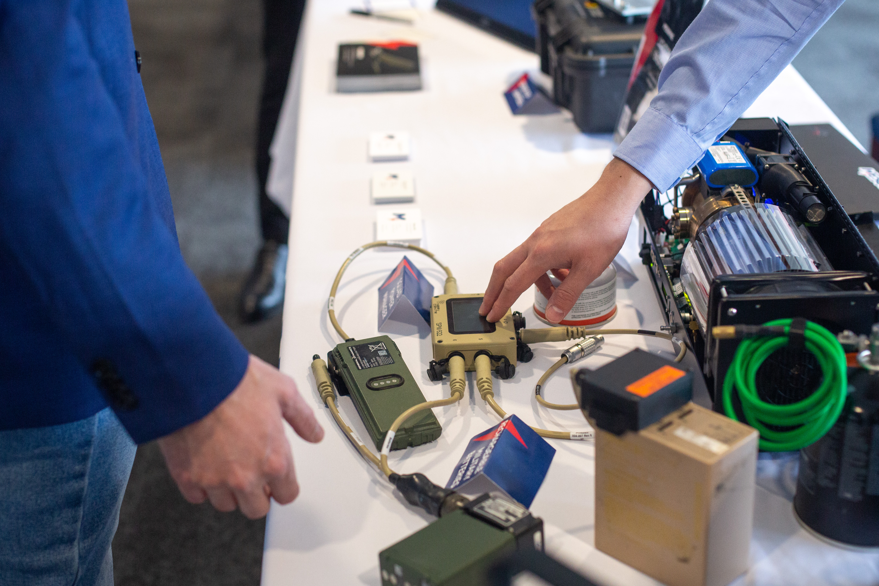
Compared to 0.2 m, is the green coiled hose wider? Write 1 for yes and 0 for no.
0
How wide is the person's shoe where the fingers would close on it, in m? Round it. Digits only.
0.1
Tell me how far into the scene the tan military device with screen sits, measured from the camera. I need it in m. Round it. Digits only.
1.3
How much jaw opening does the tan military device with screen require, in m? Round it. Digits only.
0.1
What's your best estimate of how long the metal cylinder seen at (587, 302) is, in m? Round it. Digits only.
0.1
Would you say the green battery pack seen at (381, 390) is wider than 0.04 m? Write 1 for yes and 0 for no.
1
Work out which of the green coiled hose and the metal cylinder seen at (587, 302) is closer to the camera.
green coiled hose
